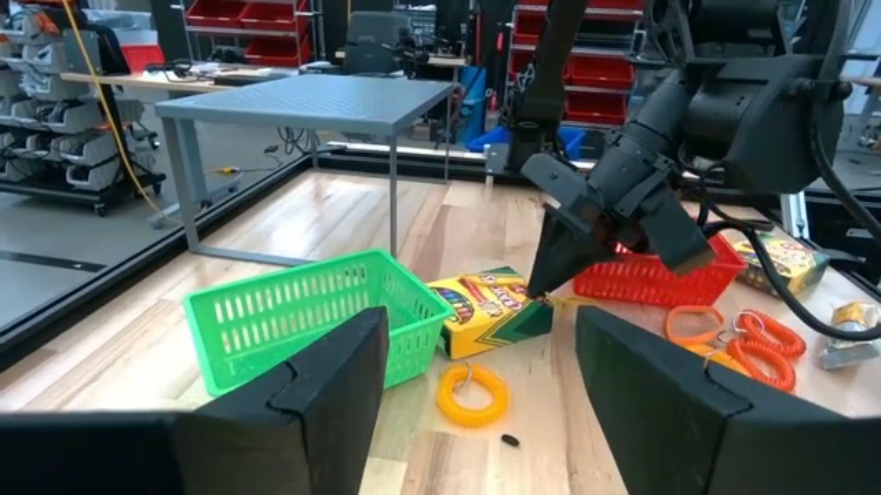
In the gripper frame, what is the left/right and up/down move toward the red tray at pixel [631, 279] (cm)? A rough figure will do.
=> The alignment correction needed for the red tray at pixel [631, 279] in gripper coordinates is 16 cm to the right and 11 cm down.
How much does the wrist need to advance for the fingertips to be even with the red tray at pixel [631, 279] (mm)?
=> Ignoring sideways offset, the red tray at pixel [631, 279] is ahead of the fingertips along the tool axis by 283 mm.
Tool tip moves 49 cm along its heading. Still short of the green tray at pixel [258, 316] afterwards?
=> Nope.
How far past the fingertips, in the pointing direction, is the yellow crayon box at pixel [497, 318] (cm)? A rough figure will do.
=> The fingertips would draw level with the yellow crayon box at pixel [497, 318] after a forward move of 21 cm.
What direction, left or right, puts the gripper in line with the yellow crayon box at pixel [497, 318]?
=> Compared with the jaws, the yellow crayon box at pixel [497, 318] is off to the right.
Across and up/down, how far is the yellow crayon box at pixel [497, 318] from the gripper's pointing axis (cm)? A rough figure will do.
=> To center the yellow crayon box at pixel [497, 318] on the tool axis, the gripper moves 3 cm to the right and 11 cm down.
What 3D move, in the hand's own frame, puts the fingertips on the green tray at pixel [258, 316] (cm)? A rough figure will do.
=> In the end effector's own frame, reaching the green tray at pixel [258, 316] takes a move of 15 cm to the left, 10 cm down and 20 cm forward.
